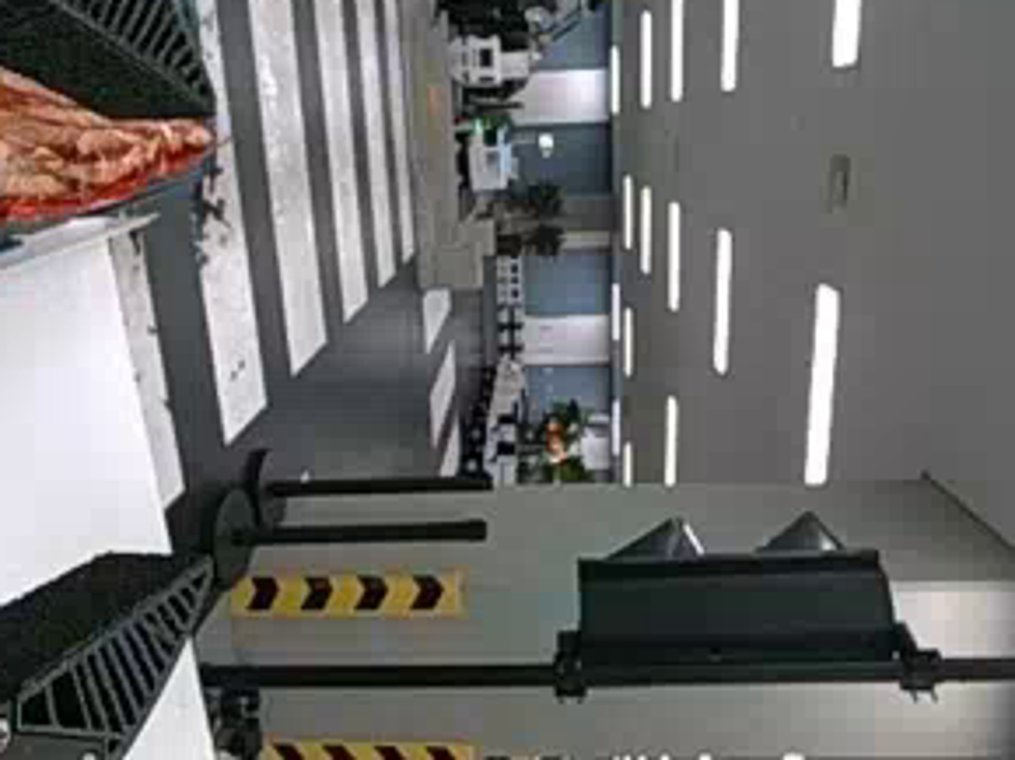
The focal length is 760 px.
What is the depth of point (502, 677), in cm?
171.6
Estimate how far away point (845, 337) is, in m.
4.005
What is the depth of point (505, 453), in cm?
998.8
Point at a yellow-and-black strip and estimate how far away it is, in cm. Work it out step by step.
Pixel: (351, 593)
Opposite edges: (232, 597), (460, 597)
Size in the image = 460 - 232 = 228 px
True size ~ 77.6 cm
Distance from the camera = focal length * true size / size in the image = 760 * 77.6 / 228 = 258.7 cm
